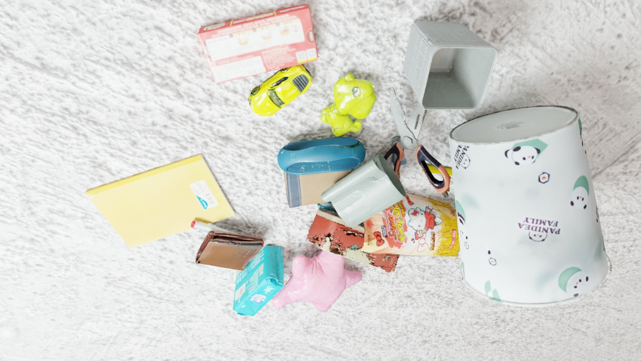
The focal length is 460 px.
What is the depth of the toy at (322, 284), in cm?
92.9
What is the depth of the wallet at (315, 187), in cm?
80.2
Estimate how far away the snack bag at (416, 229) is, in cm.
84.0
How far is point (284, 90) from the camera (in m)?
0.665
